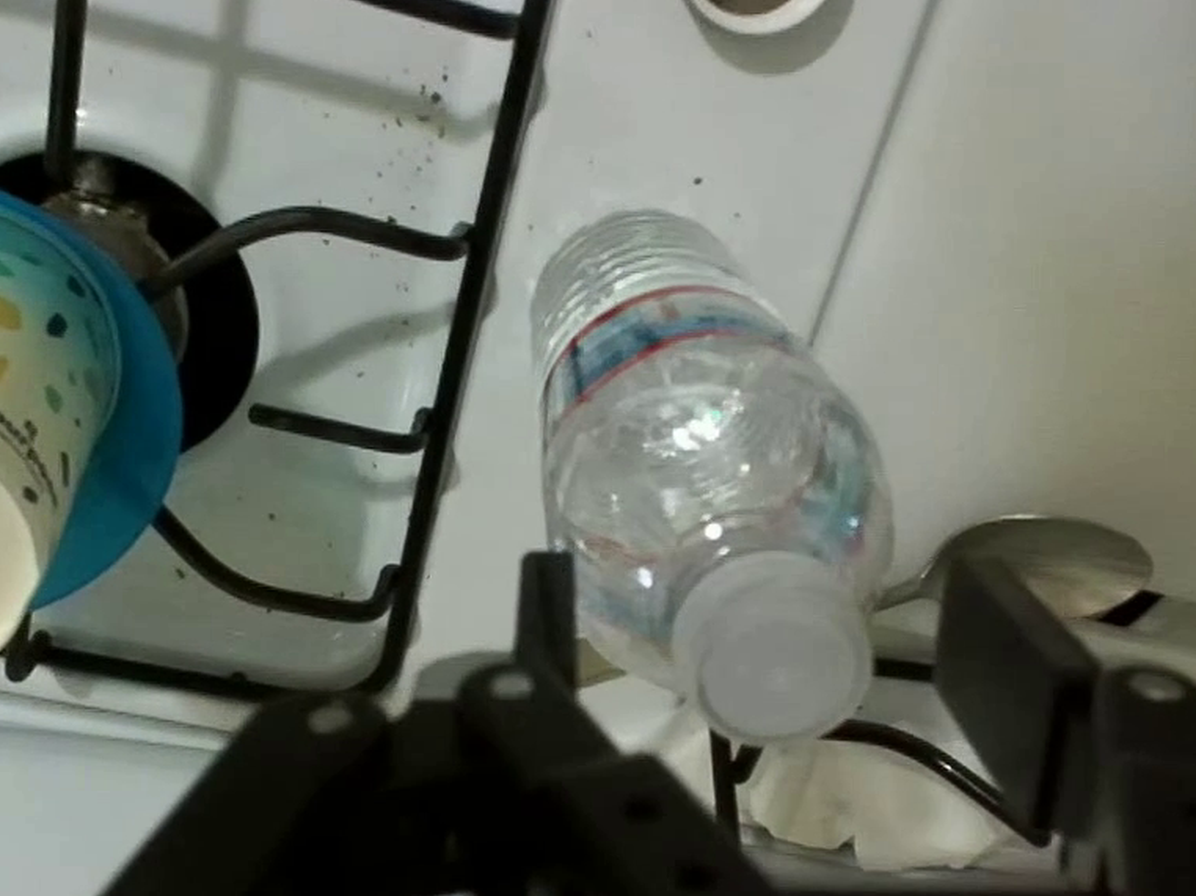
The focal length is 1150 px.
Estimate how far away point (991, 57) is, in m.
0.315
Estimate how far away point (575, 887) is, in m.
0.094
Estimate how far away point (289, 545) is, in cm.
39.4
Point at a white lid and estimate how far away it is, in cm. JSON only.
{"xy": [769, 645], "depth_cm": 16.9}
